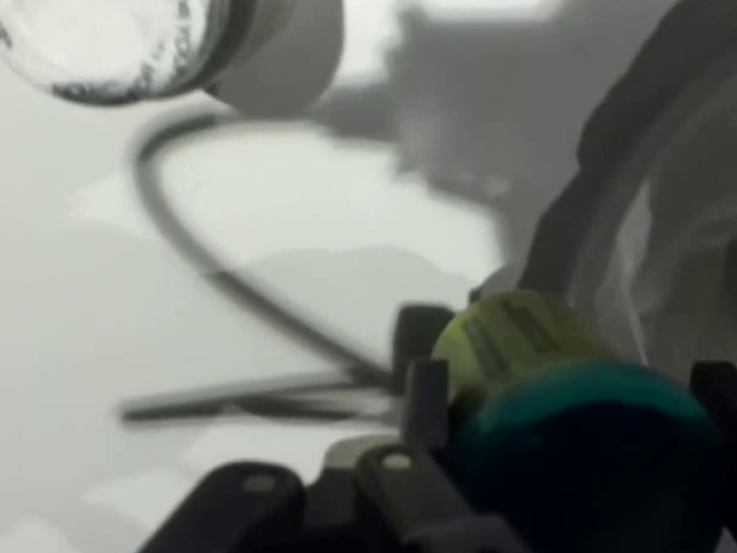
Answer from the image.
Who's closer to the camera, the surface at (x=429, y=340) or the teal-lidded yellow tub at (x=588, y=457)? The teal-lidded yellow tub at (x=588, y=457)
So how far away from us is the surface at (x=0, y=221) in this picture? 25.4 cm
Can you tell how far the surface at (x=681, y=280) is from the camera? 23.0 cm
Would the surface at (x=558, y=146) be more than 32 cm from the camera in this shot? No
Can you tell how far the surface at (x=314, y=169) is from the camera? 23.8 cm
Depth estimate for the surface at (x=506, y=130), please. 22.9 cm
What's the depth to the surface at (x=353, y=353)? 25.9 cm
